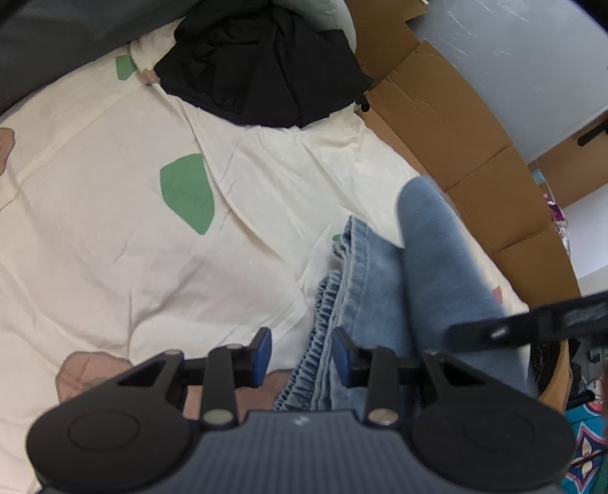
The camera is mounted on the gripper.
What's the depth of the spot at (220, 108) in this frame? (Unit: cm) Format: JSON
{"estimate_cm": 26.9}
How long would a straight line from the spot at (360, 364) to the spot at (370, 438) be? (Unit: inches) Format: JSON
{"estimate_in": 1.8}
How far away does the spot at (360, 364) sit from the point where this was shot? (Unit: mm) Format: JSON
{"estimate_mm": 97}
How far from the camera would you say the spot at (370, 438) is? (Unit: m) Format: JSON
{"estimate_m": 0.051}
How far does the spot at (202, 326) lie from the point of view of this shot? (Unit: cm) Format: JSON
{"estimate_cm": 20.7}
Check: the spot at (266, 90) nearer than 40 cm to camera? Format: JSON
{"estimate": true}
